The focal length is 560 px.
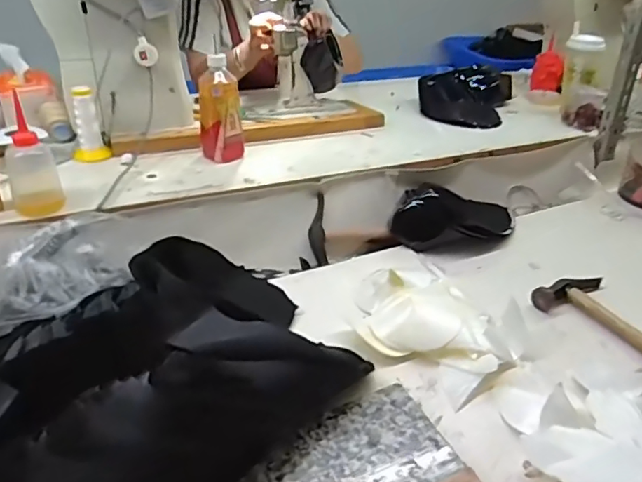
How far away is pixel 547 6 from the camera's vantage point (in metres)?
1.41

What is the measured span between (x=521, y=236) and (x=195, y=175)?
0.58m

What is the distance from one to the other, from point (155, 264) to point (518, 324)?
0.48 meters

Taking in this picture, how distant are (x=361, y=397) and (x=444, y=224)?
1.317ft

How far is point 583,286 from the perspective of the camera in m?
0.87

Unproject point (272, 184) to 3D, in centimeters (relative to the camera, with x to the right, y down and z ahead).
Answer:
(-7.8, -9.7, 95.4)

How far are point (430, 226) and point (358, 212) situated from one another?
0.469 feet

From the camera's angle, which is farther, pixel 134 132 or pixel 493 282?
pixel 134 132

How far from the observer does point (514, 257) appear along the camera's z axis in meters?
0.94

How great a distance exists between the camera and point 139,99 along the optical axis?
104.1cm

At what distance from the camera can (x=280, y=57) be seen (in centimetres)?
118.9

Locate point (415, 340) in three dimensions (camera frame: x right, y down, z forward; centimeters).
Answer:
(12.6, 13.0, 73.6)

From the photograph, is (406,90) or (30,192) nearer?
(30,192)

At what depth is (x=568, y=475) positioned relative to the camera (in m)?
0.56

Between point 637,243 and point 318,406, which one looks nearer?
point 318,406

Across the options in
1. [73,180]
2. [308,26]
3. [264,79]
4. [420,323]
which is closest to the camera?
[420,323]

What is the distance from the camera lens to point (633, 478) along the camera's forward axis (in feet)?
1.80

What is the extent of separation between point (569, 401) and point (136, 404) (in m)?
0.47

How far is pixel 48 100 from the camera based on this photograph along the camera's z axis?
1137 mm

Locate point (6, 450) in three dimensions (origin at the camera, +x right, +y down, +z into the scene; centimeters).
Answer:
(-26.2, 17.5, 52.0)

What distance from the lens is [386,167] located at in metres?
1.03

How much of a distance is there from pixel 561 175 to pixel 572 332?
49.5 cm

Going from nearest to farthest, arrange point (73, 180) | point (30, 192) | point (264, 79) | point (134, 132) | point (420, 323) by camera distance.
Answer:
point (420, 323), point (30, 192), point (73, 180), point (134, 132), point (264, 79)
